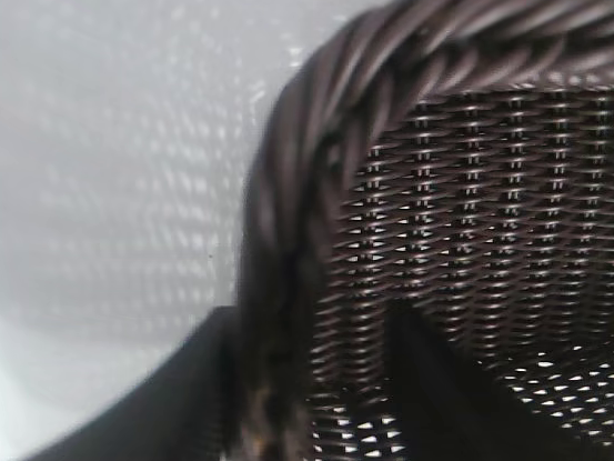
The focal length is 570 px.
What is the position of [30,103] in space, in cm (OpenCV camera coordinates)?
(-9.1, -4.2, 19.1)

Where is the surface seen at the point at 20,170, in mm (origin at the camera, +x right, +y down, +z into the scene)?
(-97, -20, 197)

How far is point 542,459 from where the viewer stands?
0.074 meters

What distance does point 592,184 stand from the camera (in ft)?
0.790

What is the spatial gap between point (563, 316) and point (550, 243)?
33 millimetres

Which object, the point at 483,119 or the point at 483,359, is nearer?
the point at 483,359

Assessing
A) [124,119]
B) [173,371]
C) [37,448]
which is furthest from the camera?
[37,448]

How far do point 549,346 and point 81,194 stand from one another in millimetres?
202

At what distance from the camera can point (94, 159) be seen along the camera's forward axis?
20.3cm

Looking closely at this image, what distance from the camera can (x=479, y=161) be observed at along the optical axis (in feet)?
0.760

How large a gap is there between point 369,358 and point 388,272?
0.123ft

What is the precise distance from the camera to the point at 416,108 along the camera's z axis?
22.0 cm

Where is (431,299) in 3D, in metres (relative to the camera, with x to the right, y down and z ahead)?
(0.051, 0.028, 0.238)

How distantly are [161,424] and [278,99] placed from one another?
0.530 ft

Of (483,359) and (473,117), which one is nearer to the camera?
(483,359)

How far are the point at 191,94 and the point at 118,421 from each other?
15.2 cm

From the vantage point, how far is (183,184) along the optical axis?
0.216 metres

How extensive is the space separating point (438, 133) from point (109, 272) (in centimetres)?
13.7

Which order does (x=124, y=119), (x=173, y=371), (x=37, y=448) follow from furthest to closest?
(x=37, y=448)
(x=124, y=119)
(x=173, y=371)

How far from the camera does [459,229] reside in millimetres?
230

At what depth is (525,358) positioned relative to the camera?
252 millimetres

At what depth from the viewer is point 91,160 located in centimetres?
20.3

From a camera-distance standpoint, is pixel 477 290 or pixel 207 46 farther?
pixel 477 290
